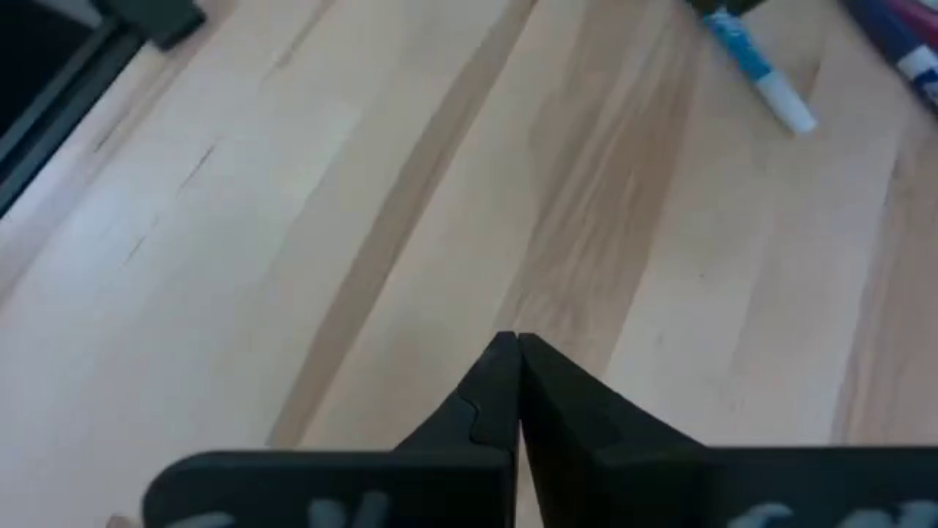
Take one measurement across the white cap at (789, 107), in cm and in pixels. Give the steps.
Physical span ≈ 3.1 cm
Edges: (765, 77), (808, 131)
Span in the image = √((808 − 765)² + (131 − 77)²) = 69 px
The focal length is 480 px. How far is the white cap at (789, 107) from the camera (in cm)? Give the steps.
Depth = focal length × physical span / span in the image = 480 × 3.1 / 69 = 21.6 cm
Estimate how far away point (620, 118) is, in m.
0.206
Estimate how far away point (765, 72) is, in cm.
21.5
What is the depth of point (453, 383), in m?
0.173
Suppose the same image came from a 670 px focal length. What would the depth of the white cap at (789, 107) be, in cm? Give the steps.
Depth = focal length × physical span / span in the image = 670 × 3.1 / 69 = 30.1 cm
